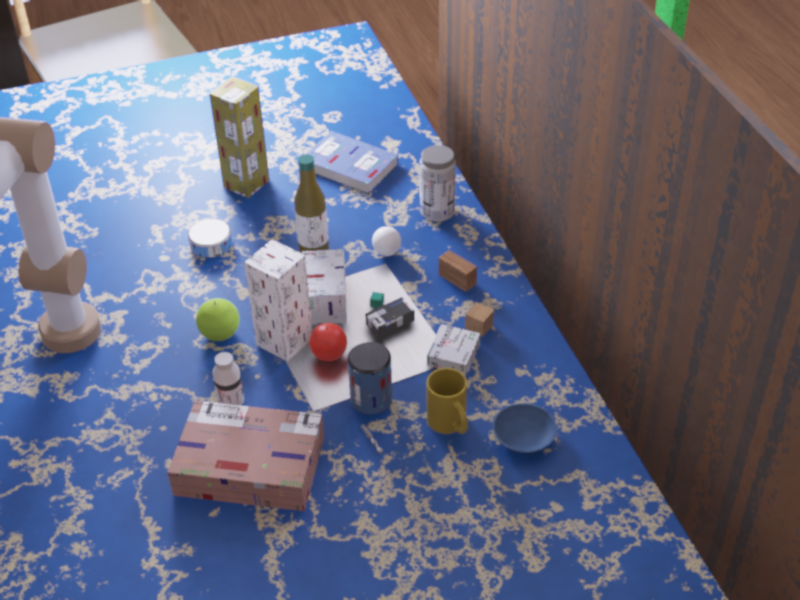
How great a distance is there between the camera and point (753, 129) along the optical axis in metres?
1.77

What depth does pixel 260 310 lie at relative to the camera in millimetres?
2092

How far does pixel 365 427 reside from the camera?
6.605 feet

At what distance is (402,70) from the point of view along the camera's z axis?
4243 millimetres

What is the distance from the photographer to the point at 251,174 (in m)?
2.47

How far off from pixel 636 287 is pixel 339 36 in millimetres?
1092

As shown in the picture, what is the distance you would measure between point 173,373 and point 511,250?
1.11 meters

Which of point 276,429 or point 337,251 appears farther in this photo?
point 337,251

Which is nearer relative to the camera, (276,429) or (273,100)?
(276,429)

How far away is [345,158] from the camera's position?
2.54 metres

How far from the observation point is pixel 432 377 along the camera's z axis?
1.99 metres

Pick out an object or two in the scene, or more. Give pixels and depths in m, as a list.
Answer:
- block (457, 270): 2.249 m
- can (370, 378): 1.975 m

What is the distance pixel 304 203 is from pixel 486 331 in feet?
1.37

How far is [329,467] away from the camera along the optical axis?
77.25 inches

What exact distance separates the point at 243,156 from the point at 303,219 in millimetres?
248

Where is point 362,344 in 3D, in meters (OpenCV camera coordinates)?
(-0.063, 0.075, 2.012)

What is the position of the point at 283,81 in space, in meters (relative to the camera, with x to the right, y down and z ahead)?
(-0.275, -0.516, 2.811)
